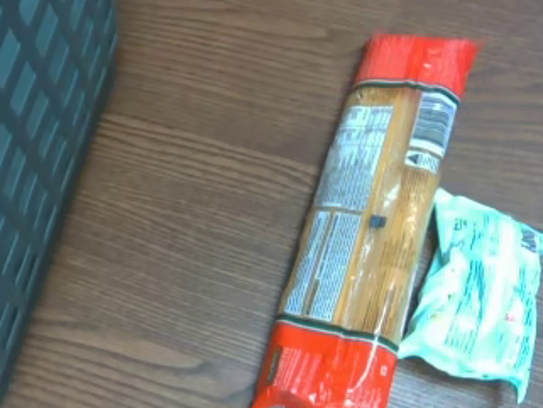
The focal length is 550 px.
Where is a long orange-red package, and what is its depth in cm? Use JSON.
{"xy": [332, 354], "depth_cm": 32.9}
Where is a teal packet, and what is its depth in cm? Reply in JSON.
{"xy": [471, 334], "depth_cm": 33.4}
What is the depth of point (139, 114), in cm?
42.7
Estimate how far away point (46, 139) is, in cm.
32.4
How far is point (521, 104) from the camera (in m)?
0.410
